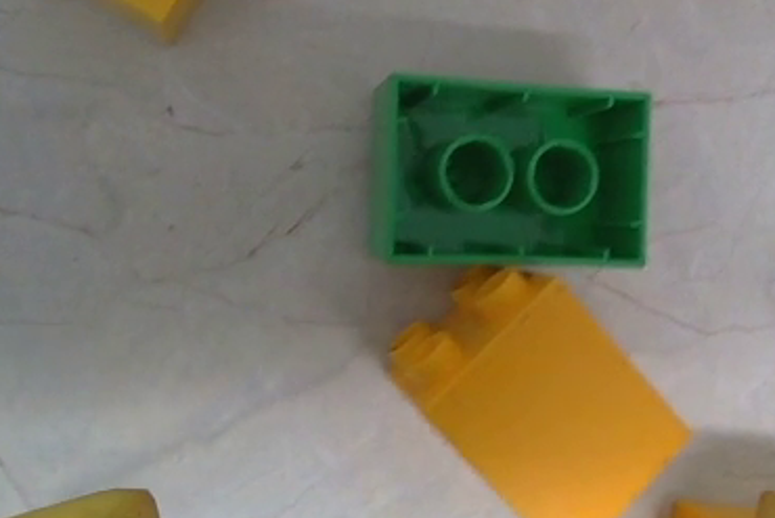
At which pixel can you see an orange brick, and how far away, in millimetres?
x=537, y=409, 135mm
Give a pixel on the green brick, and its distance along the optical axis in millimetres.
x=516, y=170, 147mm
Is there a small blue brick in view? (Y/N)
N
